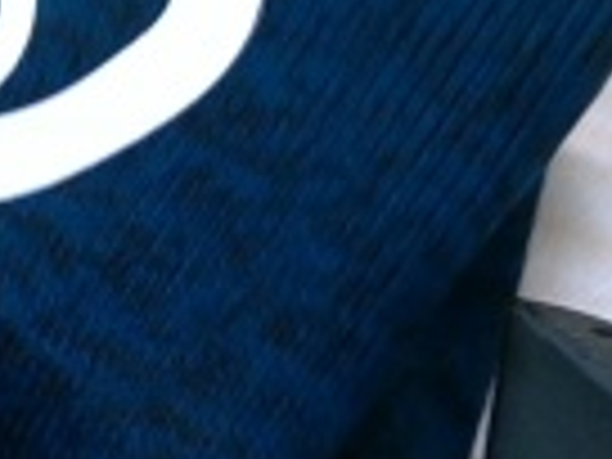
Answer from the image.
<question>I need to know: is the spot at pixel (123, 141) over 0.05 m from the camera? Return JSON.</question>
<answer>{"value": true}</answer>
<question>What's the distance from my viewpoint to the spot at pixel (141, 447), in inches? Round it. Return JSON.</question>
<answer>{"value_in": 4}</answer>
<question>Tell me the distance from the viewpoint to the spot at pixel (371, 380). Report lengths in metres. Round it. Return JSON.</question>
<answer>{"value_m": 0.09}</answer>
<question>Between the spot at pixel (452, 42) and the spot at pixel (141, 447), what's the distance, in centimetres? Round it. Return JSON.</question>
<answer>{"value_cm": 5}</answer>
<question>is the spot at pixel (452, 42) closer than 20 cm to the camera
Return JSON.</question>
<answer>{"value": true}</answer>
